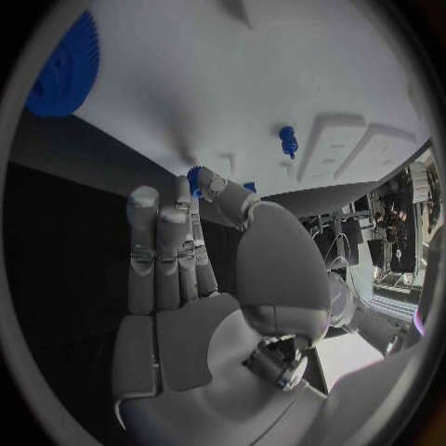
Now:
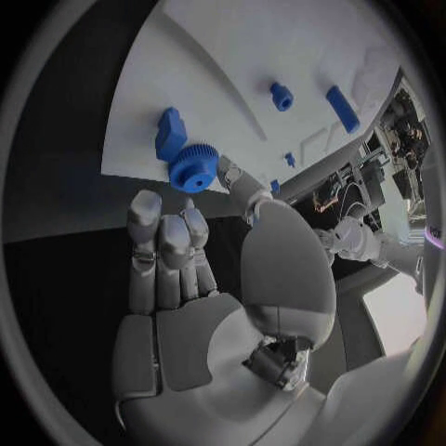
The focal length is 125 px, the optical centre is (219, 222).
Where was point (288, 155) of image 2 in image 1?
[287, 131]
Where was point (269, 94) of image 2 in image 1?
moved
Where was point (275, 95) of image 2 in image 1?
moved
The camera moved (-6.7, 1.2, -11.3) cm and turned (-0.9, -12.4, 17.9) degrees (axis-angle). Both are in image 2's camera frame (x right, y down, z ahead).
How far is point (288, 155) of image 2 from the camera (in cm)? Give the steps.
Same point in image 1: (287, 131)
Lens distortion: too large to triangulate
Depth by eye ≈ 18.5 cm
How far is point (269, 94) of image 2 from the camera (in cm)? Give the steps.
Same point in image 1: it moved, so can't triangulate
Depth by eye ≈ 6.8 cm
